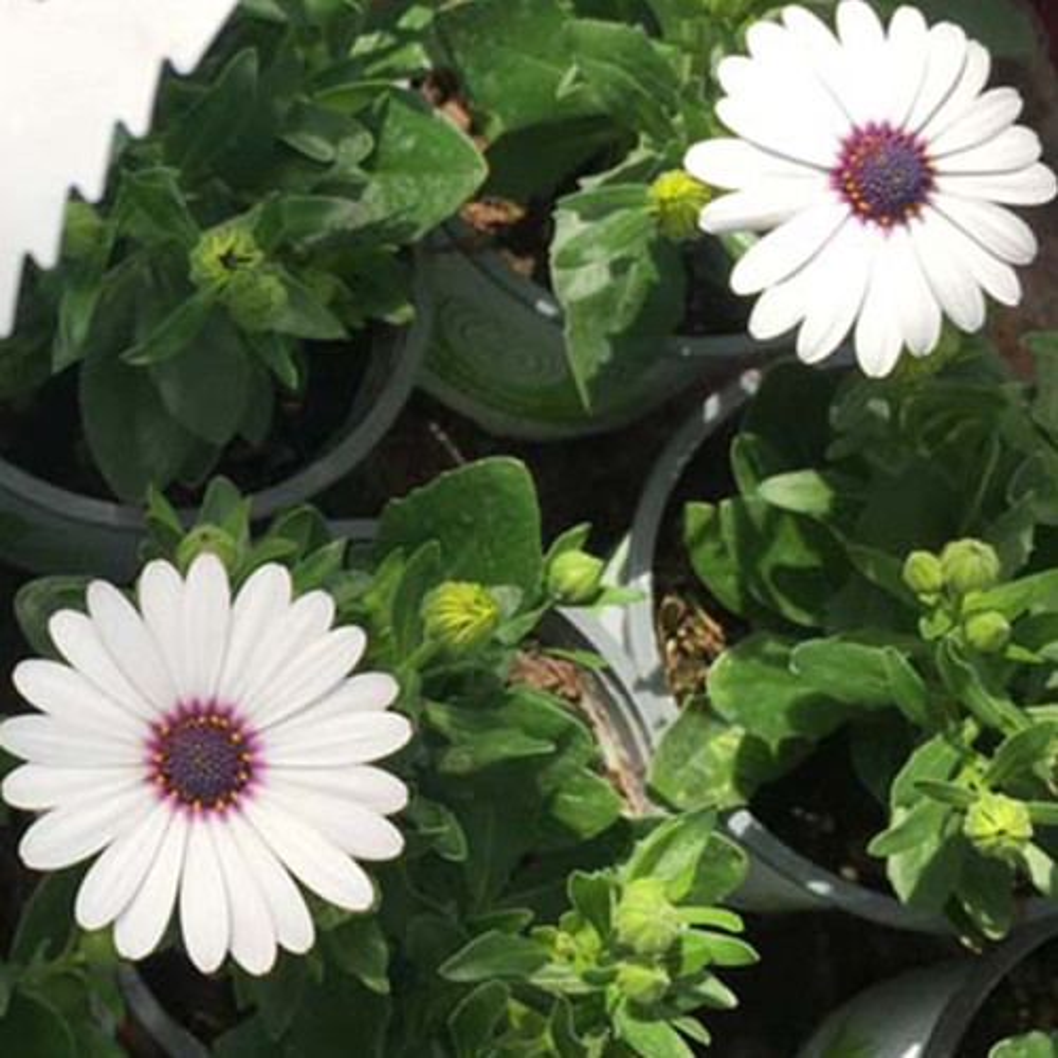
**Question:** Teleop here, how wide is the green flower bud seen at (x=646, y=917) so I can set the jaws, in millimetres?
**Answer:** 10 millimetres.

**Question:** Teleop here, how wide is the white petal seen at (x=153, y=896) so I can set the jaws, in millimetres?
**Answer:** 6 millimetres.

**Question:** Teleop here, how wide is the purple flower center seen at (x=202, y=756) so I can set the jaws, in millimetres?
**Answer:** 16 millimetres.

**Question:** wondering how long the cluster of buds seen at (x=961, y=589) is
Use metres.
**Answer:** 0.021 metres.

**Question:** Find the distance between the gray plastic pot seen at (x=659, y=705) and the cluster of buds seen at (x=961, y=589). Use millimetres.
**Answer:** 102 millimetres.

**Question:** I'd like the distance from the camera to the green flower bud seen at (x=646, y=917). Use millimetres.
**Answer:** 594 millimetres.

